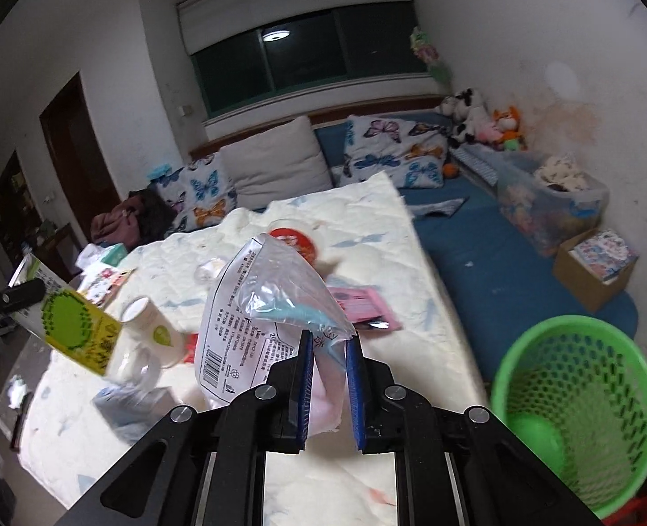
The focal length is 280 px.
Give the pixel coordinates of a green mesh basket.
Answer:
(576, 410)

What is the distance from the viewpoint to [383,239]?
1.405ft

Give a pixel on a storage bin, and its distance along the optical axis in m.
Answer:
(549, 204), 0.613 m

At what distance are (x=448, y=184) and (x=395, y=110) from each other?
0.749 metres

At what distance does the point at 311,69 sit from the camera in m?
1.964

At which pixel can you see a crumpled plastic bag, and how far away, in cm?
(263, 311), 12.2 cm

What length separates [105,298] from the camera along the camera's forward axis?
50.4cm

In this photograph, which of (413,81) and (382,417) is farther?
(413,81)

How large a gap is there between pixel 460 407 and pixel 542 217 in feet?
2.605

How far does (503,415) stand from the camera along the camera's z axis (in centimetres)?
19.0

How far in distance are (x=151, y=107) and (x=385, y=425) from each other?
2.283 metres

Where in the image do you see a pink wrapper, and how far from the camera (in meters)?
(365, 306), 0.287 meters

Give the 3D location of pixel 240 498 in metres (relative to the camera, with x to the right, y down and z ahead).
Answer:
(-0.017, 0.047, 0.038)

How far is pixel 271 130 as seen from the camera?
148.6 centimetres

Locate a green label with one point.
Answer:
[74,323]

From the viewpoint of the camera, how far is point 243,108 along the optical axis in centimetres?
205.8

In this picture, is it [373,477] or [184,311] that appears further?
[184,311]

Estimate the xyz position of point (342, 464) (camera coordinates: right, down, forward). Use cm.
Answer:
(1.5, 16.5, 18.1)

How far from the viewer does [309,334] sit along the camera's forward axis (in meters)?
0.111

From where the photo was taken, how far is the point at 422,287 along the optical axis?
1.067ft

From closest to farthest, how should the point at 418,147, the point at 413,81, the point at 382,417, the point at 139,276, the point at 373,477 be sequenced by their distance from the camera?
the point at 382,417 → the point at 373,477 → the point at 139,276 → the point at 418,147 → the point at 413,81

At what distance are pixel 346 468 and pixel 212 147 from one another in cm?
217.8
